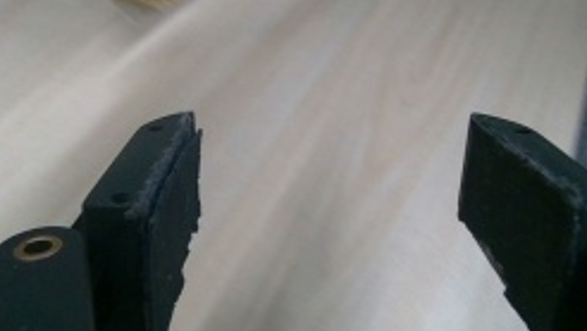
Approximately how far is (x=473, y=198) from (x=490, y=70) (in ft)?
0.487

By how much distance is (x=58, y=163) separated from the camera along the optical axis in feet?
0.559

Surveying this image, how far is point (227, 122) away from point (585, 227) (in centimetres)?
13.8

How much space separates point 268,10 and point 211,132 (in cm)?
6.8

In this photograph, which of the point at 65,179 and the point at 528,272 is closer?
the point at 528,272

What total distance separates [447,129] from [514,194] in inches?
4.96

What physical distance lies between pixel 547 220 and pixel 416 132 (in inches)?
5.12

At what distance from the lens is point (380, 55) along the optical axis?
222mm

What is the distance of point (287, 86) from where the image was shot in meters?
0.204

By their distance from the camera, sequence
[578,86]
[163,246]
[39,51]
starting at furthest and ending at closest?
[578,86] > [39,51] > [163,246]

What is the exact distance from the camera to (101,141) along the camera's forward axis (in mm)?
177

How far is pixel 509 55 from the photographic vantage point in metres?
0.238

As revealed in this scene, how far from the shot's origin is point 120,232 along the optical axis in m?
0.071

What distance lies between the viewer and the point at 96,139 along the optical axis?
0.583 ft

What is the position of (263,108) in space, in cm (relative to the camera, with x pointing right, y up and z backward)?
(-1.1, 2.2, -19.7)

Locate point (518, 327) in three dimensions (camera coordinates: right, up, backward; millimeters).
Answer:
(73, -52, -174)

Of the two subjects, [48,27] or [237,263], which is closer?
[237,263]

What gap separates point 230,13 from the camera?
21.8cm

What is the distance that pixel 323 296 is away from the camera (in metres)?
0.167

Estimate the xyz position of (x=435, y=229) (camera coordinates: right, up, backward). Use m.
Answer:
(0.050, -0.022, -0.186)

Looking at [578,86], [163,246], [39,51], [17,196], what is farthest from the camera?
[578,86]

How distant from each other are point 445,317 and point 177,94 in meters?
0.121

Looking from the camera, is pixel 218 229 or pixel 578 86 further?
pixel 578 86
